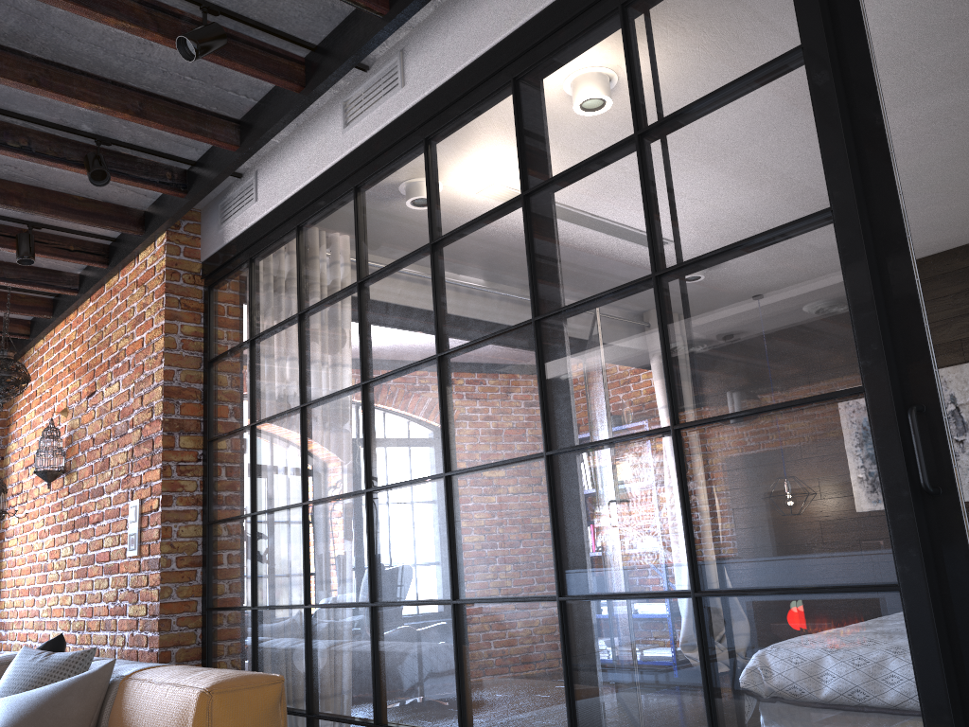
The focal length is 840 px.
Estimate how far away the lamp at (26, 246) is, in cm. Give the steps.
Opposite edges: (28, 226), (28, 265)
Physical size ~ 19.6 cm
Size in pixels = 265 - 226 = 39 px
Depth = focal length * physical size / size in pixels = 840 * 19.6 / 39 = 422.2 cm
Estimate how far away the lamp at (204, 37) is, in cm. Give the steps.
Opposite edges: (181, 56), (218, 23)
Physical size ~ 15.5 cm
Size in pixels = sqrt((218 - 181)**2 + (56 - 23)**2) = 50 px
Depth = focal length * physical size / size in pixels = 840 * 15.5 / 50 = 260.4 cm
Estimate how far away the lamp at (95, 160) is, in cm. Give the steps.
Opposite edges: (95, 140), (108, 183)
Physical size ~ 18.3 cm
Size in pixels = sqrt((108 - 95)**2 + (183 - 140)**2) = 45 px
Depth = focal length * physical size / size in pixels = 840 * 18.3 / 45 = 341.6 cm
